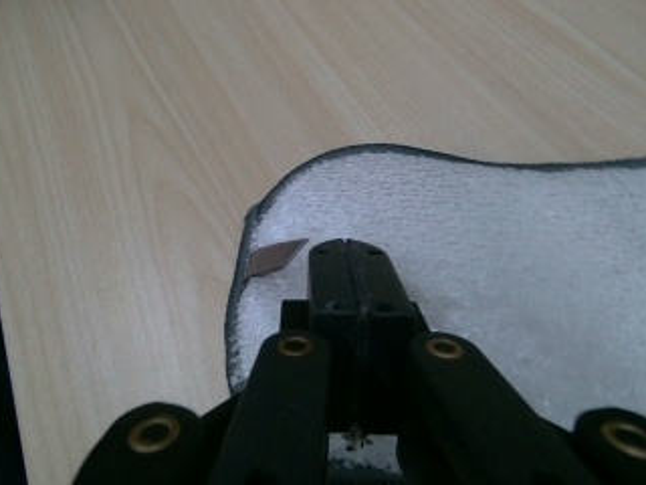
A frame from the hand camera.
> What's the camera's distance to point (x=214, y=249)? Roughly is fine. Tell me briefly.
6 inches or so.
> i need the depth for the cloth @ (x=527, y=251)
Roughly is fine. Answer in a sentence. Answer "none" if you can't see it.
It's 5 inches away.
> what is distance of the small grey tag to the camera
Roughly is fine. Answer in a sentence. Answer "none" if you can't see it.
I'd say 6 inches.
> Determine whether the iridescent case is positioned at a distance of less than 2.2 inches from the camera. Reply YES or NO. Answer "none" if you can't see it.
none
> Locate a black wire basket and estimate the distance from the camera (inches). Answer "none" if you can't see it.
none
